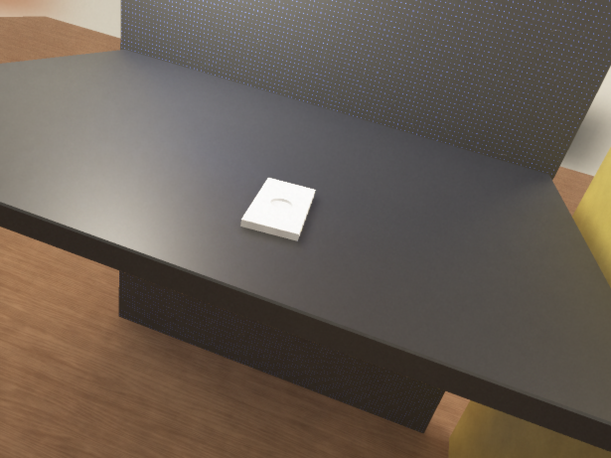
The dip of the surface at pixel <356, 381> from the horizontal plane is 90°.
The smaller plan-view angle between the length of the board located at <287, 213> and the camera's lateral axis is 81°.
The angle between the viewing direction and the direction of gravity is 62°.
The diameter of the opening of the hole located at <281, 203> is 2.8 centimetres.
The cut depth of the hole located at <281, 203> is 0.4 centimetres.
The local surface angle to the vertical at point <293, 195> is 90°.
